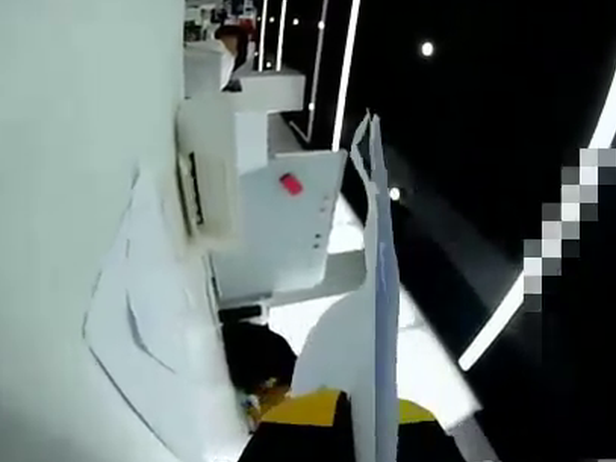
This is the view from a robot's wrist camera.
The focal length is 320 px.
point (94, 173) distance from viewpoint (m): 0.196
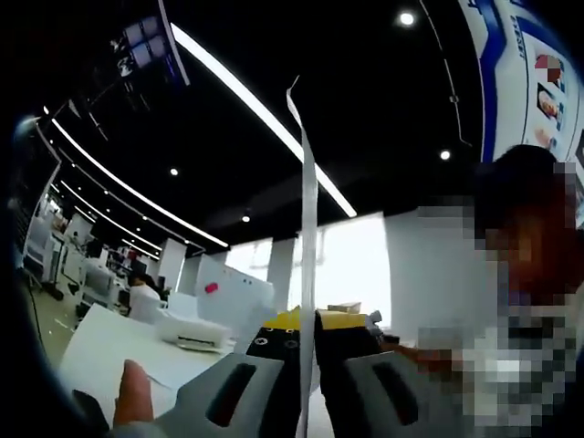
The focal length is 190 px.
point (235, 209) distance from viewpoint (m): 3.765
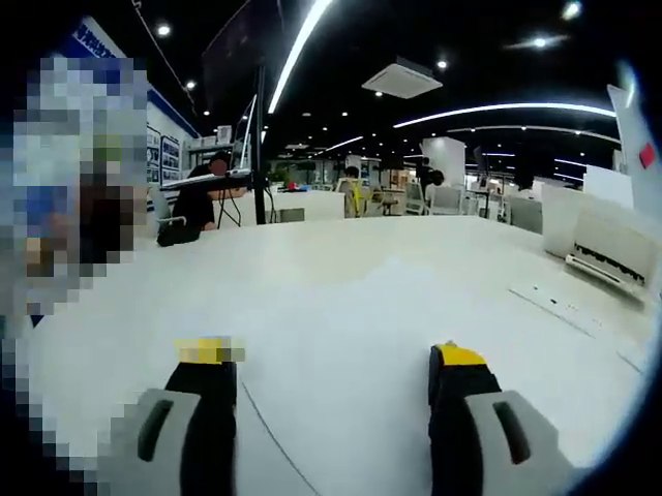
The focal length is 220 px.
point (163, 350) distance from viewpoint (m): 0.102
